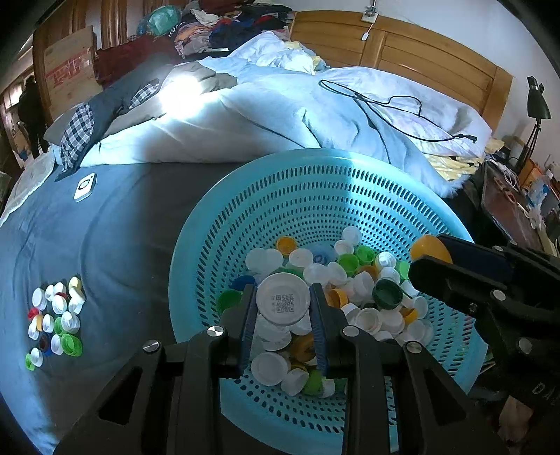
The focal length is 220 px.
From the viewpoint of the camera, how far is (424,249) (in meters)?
0.095

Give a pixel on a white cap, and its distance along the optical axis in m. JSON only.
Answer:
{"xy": [282, 303], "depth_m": 0.112}

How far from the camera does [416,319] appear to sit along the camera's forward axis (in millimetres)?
224

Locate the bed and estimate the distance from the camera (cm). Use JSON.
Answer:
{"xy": [122, 228], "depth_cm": 31.8}

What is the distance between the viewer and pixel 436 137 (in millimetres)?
420

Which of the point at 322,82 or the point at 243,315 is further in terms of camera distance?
the point at 322,82

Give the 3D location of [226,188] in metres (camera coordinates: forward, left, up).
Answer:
(0.234, 0.061, 0.055)

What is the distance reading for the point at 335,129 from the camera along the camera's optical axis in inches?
16.20

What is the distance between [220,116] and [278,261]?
0.425 meters

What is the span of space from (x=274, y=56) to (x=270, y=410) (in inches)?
49.59

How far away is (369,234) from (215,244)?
245 mm

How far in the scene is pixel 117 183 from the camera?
0.397 meters

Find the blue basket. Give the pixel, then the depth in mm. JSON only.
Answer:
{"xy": [315, 182], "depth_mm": 309}

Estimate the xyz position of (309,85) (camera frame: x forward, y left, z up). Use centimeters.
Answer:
(50.3, -8.2, 43.3)

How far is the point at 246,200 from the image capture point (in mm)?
260

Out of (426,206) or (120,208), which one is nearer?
(426,206)

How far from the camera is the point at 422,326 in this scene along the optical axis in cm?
21.8

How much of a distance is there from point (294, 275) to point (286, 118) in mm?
409

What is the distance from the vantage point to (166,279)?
266 millimetres

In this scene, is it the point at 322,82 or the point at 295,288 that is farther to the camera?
the point at 322,82
